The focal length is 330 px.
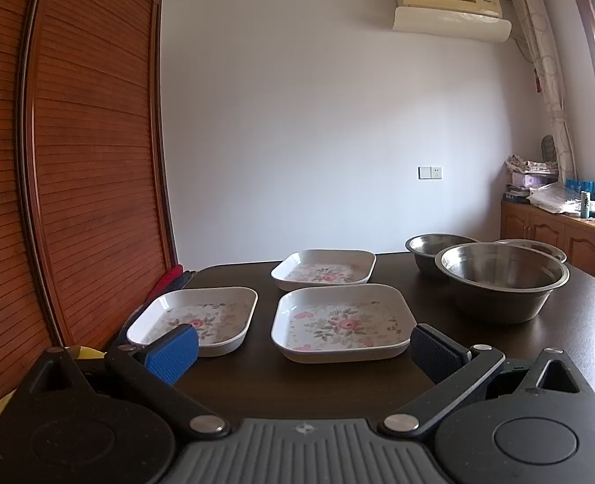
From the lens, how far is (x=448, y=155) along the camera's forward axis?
1.99 meters

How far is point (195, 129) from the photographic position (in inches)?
82.46

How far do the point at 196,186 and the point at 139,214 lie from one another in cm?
111.4

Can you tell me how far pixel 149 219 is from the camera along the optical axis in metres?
1.17

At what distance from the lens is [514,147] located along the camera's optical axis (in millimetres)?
1902

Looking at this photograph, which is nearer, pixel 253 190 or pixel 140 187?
pixel 140 187

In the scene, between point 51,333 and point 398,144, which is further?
point 398,144

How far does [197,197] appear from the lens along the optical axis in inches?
86.42

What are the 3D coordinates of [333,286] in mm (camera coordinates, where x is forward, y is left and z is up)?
(407, -45, -56)

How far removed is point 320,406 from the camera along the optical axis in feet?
0.75

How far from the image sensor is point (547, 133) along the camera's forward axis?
1821 millimetres

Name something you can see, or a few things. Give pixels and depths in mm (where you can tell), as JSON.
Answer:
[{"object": "dark table", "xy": [577, 343]}, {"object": "slatted wooden wardrobe", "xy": [60, 166], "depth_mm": 693}]

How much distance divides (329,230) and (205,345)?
1896 mm

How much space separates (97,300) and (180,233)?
4.846ft

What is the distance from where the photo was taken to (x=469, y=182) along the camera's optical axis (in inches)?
78.97

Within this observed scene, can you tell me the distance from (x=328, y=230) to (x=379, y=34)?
1.40 metres

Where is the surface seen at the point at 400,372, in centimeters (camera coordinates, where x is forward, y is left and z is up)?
(26.0, -8.8, -11.2)

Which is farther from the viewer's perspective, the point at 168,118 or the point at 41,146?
the point at 168,118
